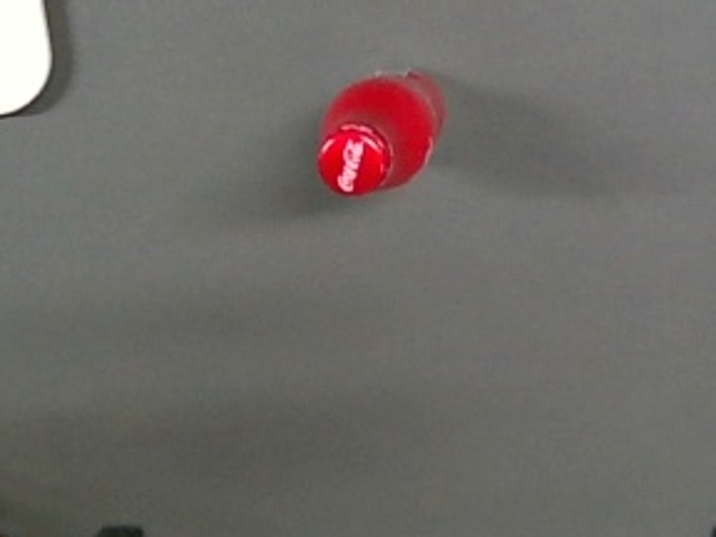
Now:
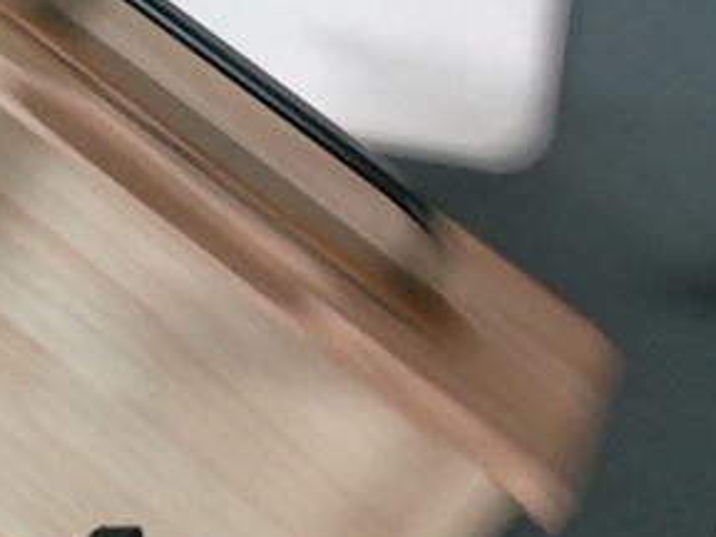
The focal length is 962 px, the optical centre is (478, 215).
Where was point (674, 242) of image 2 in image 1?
[227, 149]
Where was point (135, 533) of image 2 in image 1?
on the gripper
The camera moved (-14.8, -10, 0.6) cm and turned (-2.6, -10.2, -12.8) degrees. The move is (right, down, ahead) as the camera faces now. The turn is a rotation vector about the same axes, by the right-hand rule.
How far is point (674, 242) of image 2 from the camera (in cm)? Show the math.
Match in image 1: (227, 149)
Lens distortion: small
Without the rotation = (227, 149) rotated by (2.6, 10.2, 12.8) degrees = (426, 74)
Disparity in x = 426 - 674 = -248 px
Pixels from centre = 426 - 478 = -52 px
Depth = (focal length * move right - pixels from centre * move ahead) / disparity = (962 * (-14.8) - (-52) * 0.6) / (-248) = (-14237.6 - (-31.2)) / (-248) = -14206.4 / (-248) = 57.3 cm
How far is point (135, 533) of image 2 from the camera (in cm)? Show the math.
Match in image 1: it moves with the camera, so can't triangulate
Depth by eye ≈ 14.0 cm
